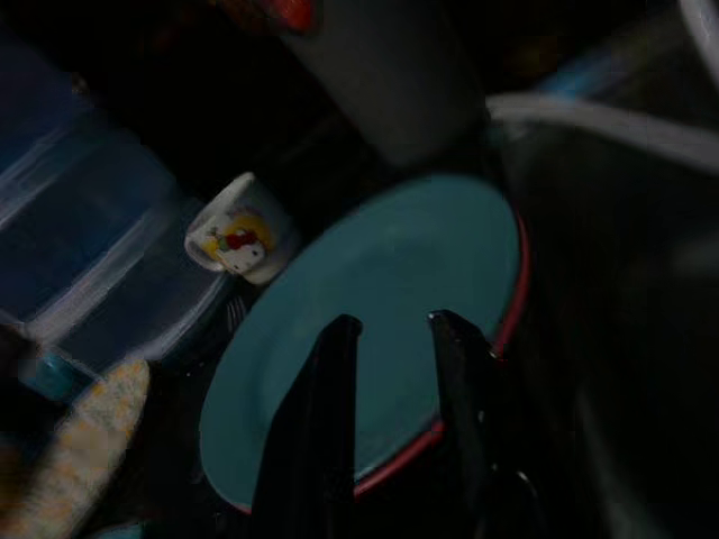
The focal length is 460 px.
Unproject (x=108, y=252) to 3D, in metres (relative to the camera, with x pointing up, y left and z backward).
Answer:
(0.015, 0.247, -0.440)

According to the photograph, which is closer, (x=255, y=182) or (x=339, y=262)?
(x=339, y=262)

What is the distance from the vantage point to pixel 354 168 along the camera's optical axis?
514mm

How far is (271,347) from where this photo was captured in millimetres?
323

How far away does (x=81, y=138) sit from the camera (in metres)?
0.445

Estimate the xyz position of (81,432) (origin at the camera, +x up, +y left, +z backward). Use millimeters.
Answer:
(-151, 258, -414)

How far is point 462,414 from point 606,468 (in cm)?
12.9

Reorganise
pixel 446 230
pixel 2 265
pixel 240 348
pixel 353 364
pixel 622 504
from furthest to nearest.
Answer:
pixel 2 265 → pixel 240 348 → pixel 446 230 → pixel 622 504 → pixel 353 364

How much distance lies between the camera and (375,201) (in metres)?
0.345

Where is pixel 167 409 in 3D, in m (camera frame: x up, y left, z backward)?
(-0.123, 0.170, -0.395)

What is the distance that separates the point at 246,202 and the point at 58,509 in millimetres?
280

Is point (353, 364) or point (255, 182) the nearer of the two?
point (353, 364)

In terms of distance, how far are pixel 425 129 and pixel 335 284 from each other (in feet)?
0.509

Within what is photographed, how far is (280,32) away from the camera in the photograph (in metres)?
0.364

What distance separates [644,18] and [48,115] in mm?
531

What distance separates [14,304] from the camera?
1.398 feet

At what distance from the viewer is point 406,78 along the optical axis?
1.187ft

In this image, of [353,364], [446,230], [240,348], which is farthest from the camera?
[240,348]

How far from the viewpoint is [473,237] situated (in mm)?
243

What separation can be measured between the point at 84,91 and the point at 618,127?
50.8 centimetres

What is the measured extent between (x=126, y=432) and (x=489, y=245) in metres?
0.340

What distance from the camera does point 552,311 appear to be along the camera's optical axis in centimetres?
23.7

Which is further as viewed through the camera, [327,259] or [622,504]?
[327,259]
